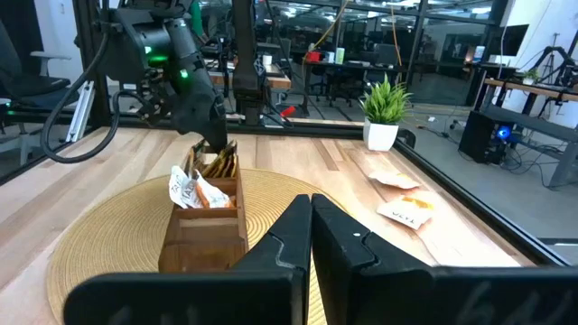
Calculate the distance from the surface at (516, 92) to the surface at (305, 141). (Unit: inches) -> Estimated: 154.8 in.
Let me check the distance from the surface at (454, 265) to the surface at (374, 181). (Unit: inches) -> About 8.8 in.
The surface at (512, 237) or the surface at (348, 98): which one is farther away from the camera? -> The surface at (348, 98).
